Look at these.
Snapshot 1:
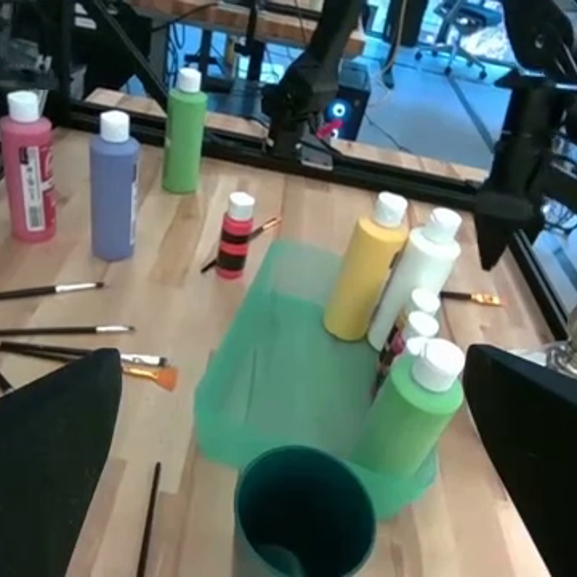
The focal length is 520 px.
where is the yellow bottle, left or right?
right
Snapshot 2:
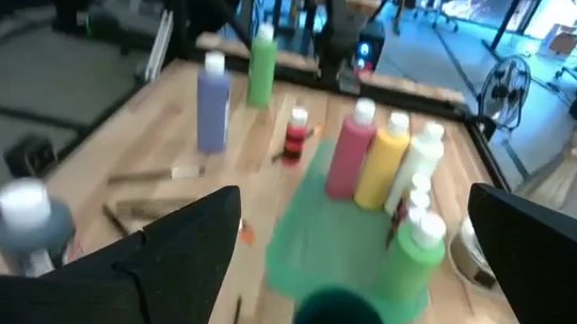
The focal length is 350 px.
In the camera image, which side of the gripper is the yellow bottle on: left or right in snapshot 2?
right
